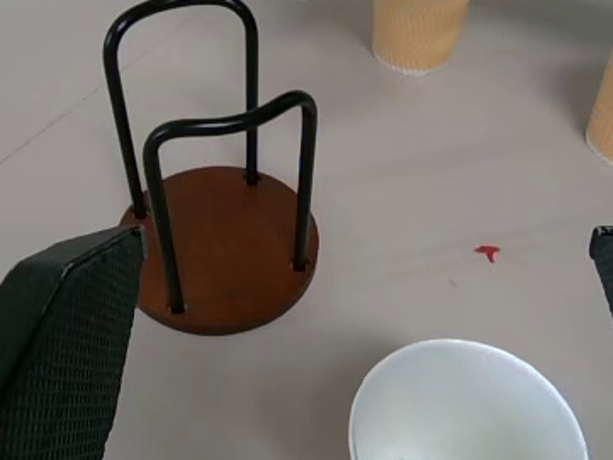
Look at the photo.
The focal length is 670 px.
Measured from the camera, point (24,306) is 7 centimeters away.
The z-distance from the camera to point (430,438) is 25 centimeters.
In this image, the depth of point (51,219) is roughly 36 centimeters.
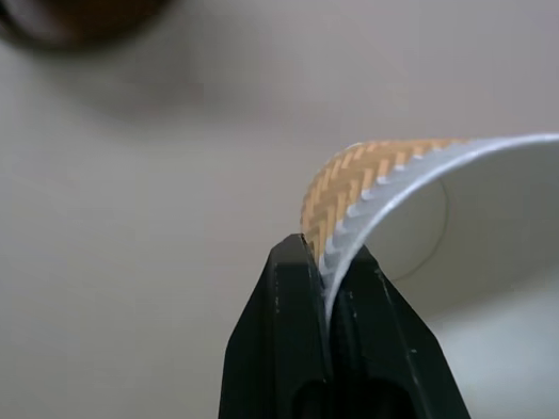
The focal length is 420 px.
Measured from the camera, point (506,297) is 12 centimeters away.
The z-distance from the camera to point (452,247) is 13 centimeters.
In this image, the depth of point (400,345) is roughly 6 centimeters.
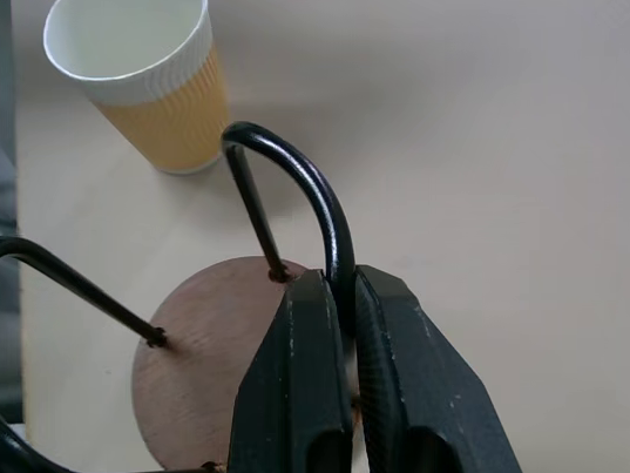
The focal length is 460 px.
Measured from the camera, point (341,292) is 9 centimeters away.
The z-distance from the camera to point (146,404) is 19 centimeters.
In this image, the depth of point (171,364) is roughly 20 centimeters.
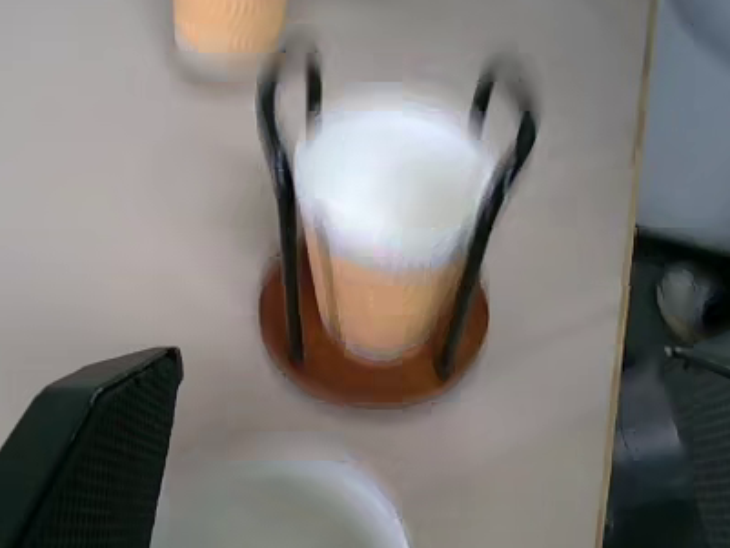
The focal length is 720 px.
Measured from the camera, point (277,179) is 25 centimeters away.
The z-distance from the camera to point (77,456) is 7 centimeters.
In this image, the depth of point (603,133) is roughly 41 centimeters.
